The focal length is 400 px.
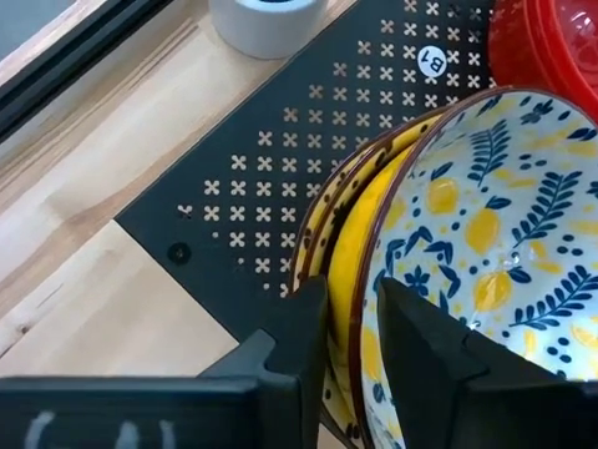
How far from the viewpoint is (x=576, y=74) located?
5.51 inches

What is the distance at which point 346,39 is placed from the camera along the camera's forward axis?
19.3 cm

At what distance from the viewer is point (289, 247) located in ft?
0.620

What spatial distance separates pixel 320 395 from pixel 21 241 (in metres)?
0.309

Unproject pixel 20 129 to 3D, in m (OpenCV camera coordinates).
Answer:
(-0.209, -0.072, 0.314)

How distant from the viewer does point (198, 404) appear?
0.035m

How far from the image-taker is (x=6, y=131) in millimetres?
311

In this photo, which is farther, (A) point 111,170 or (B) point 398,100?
(A) point 111,170

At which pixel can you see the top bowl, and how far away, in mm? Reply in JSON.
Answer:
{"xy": [520, 237], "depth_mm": 152}

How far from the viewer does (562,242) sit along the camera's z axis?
14.6 cm

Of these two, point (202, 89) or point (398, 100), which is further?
point (202, 89)

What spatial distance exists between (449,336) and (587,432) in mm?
36

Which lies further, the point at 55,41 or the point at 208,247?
the point at 55,41

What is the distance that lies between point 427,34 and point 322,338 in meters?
0.176

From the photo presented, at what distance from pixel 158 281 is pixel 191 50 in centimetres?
18.8

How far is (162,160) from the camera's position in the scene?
1.073ft

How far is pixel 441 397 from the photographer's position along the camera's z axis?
0.065 m

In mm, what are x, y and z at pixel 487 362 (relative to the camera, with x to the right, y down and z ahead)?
(30, 22, 62)
